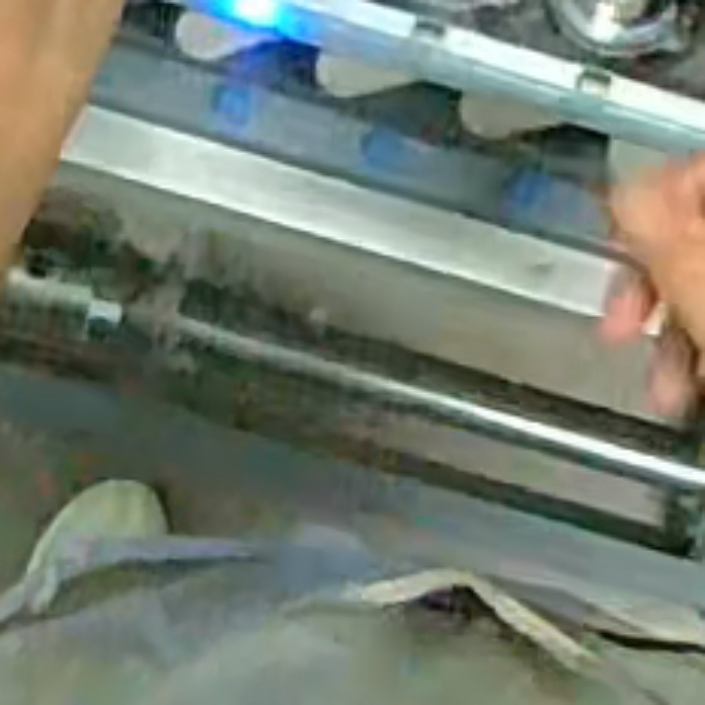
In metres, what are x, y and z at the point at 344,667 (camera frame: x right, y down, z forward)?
(-0.002, 0.078, 0.428)

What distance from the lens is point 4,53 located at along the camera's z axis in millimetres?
403

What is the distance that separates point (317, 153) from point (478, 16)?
0.449 feet

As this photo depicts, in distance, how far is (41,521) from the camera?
1.359 meters

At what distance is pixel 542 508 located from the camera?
134.8 cm

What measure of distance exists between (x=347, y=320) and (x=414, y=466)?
148mm

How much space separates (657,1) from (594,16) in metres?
0.026

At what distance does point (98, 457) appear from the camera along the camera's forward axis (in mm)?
1359

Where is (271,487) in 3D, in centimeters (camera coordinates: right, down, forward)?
(-6.5, 10.8, 137.1)

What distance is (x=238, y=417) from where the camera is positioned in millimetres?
1352

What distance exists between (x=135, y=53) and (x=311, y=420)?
602 millimetres

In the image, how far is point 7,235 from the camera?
0.421 metres

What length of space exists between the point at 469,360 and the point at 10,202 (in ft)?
3.405

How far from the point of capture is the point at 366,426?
4.447 ft

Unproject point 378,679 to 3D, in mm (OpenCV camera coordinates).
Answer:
(6, 81, 426)

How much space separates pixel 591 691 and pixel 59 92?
0.683ft

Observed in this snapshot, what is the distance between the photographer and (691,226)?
16.82 inches

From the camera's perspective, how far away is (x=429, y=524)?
1358 mm
